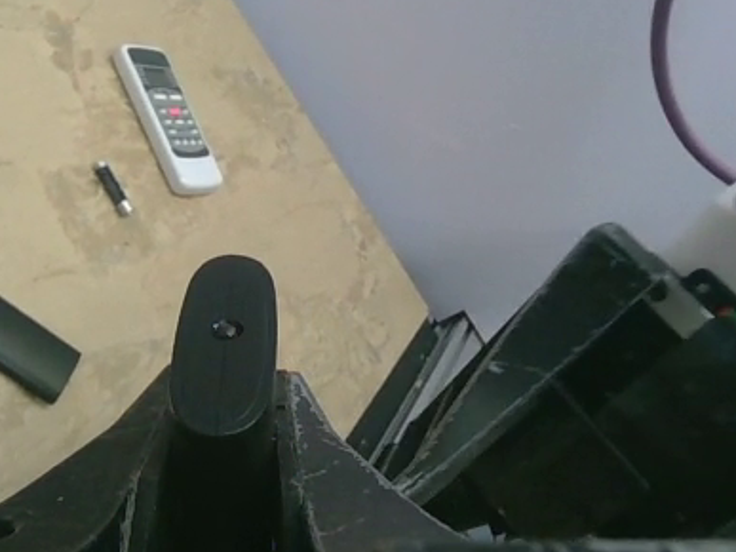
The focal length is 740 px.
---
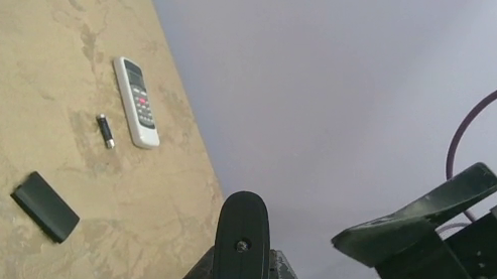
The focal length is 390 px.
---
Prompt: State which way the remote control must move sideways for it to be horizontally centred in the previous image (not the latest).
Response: right

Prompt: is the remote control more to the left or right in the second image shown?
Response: left

